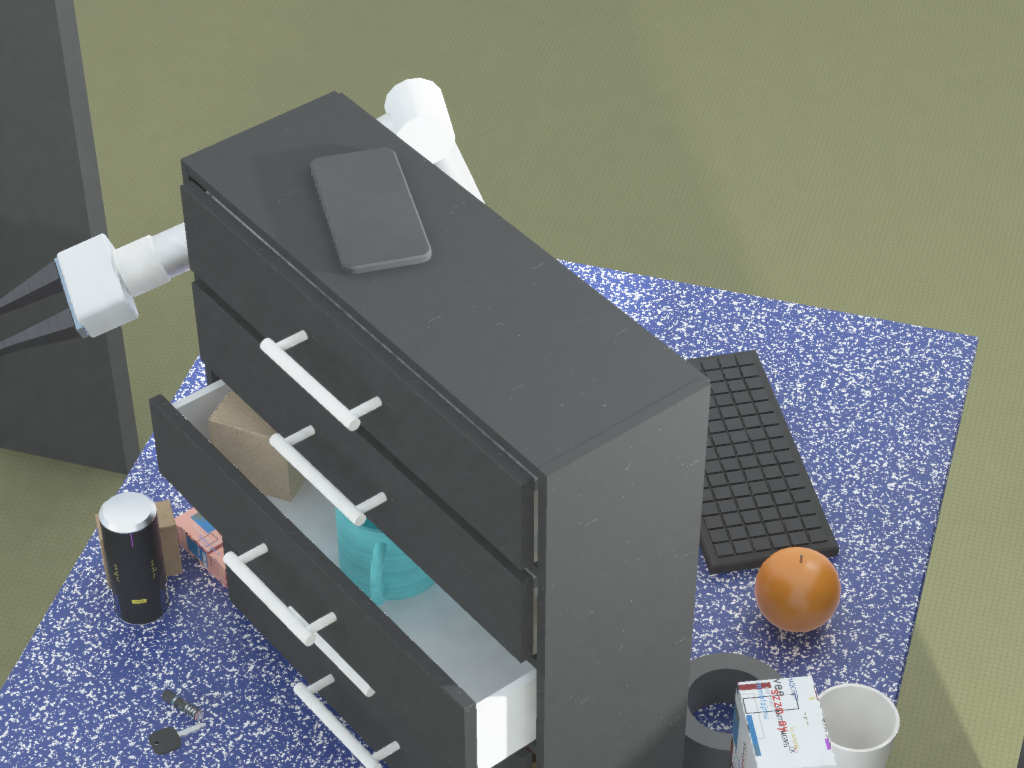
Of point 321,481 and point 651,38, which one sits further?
point 651,38

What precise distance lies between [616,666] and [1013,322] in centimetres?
218.1

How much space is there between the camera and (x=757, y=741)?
194.4cm

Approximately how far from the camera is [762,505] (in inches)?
93.05

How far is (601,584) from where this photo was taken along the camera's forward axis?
1.795m

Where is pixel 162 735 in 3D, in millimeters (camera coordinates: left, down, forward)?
(319, 321, 2165)

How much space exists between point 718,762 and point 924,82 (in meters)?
2.538

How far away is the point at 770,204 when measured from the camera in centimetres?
413.6

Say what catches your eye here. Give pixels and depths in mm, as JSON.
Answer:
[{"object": "battery", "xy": [182, 705], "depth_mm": 2183}, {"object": "keyboard", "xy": [753, 473], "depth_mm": 2397}]

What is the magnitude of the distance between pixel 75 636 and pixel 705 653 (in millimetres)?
598

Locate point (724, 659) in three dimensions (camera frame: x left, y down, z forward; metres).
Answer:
(-0.194, 0.252, 2.172)

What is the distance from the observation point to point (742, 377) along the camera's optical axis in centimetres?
250.9

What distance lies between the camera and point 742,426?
2449 mm

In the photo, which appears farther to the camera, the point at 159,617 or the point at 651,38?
the point at 651,38

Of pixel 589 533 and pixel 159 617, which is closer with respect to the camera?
pixel 589 533

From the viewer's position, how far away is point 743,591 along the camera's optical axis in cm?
230.0

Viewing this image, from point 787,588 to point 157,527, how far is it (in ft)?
1.934

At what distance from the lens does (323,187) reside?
1.906 meters
